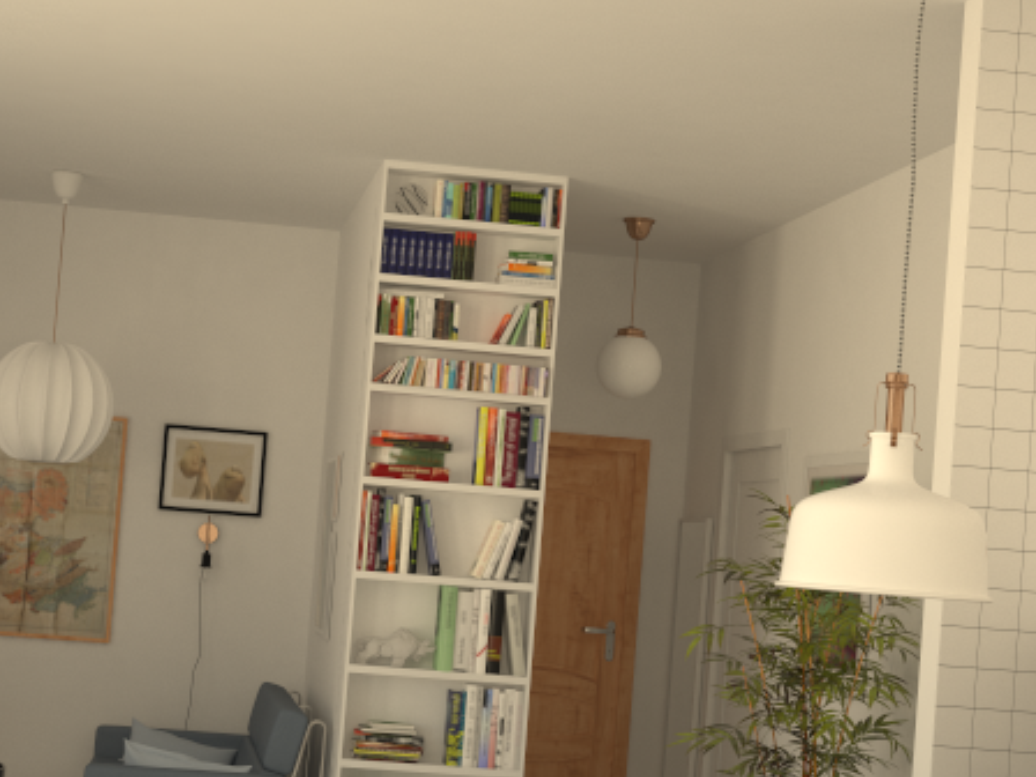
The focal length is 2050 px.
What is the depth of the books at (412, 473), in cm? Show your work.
Edges: (366, 469), (449, 475)
Actual size ~ 32.0 cm
Size in the image = sqrt((449 - 366)**2 + (475 - 469)**2) = 83 px
Depth = focal length * actual size / size in the image = 2050 * 32.0 / 83 = 790.4 cm
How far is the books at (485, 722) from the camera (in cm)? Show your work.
Edges: (487, 687), (483, 768)
Actual size ~ 31.1 cm
Size in the image = sqrt((487 - 483)**2 + (768 - 687)**2) = 81 px
Depth = focal length * actual size / size in the image = 2050 * 31.1 / 81 = 787.1 cm
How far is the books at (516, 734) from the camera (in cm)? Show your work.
Edges: (521, 690), (511, 769)
Actual size ~ 30.8 cm
Size in the image = sqrt((521 - 511)**2 + (769 - 690)**2) = 80 px
Depth = focal length * actual size / size in the image = 2050 * 30.8 / 80 = 789.2 cm
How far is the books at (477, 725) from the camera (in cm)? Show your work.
Edges: (477, 689), (474, 767)
Actual size ~ 30.0 cm
Size in the image = sqrt((477 - 474)**2 + (767 - 689)**2) = 78 px
Depth = focal length * actual size / size in the image = 2050 * 30.0 / 78 = 788.5 cm
